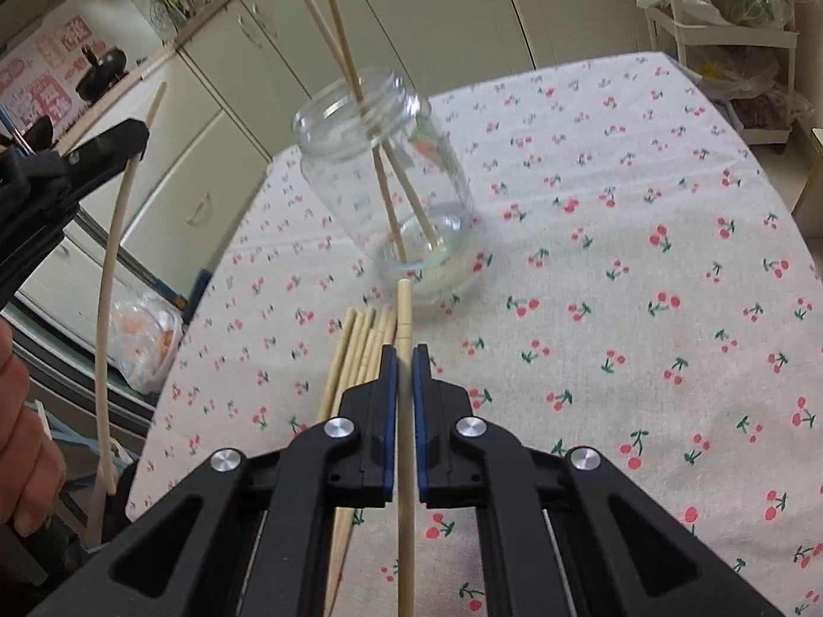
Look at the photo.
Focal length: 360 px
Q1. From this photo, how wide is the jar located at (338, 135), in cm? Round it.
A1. 8 cm.

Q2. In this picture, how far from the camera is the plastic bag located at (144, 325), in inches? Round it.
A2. 24 in.

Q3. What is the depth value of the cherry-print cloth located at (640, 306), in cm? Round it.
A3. 16 cm.

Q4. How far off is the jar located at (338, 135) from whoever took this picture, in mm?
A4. 170 mm.

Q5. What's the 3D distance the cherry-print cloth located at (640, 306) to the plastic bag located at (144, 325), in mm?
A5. 810 mm.

